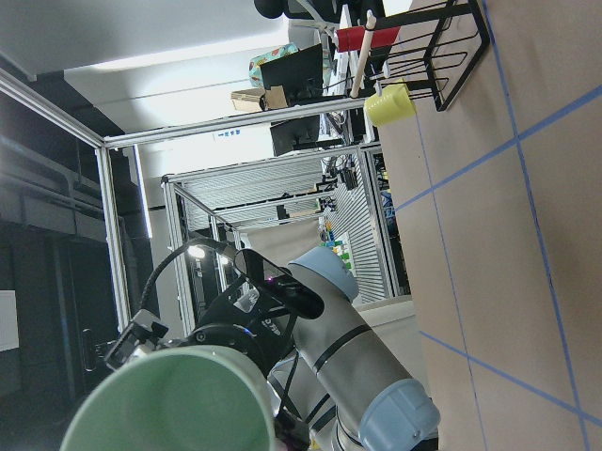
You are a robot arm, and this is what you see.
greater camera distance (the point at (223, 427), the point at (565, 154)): The point at (565, 154).
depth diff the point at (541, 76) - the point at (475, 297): -349 mm.
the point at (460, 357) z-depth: 1067 mm.
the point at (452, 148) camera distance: 886 mm.
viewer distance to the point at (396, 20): 680 mm.
